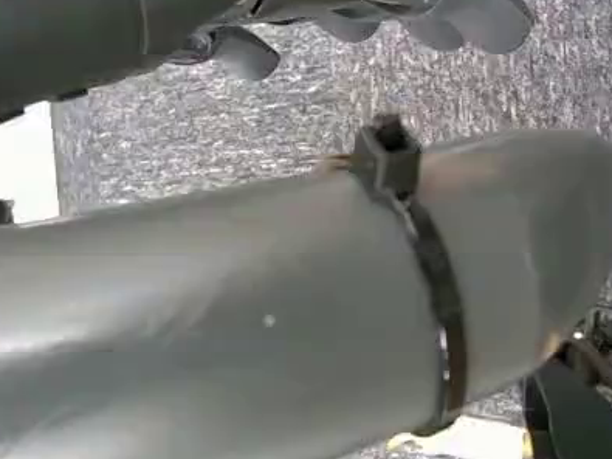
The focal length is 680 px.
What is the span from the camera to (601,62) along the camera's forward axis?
22.07 inches

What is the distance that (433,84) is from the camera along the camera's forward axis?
26.20 inches

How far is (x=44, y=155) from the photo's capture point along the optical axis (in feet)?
3.636

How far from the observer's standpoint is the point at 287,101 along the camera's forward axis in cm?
78.2

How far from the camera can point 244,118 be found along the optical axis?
0.828 m

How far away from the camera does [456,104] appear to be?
651mm

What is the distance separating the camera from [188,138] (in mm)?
894

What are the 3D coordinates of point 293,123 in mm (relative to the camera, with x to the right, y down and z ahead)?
(-13, -123, 781)

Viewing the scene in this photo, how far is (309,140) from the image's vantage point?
76.8 cm

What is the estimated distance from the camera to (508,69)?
61.4 centimetres
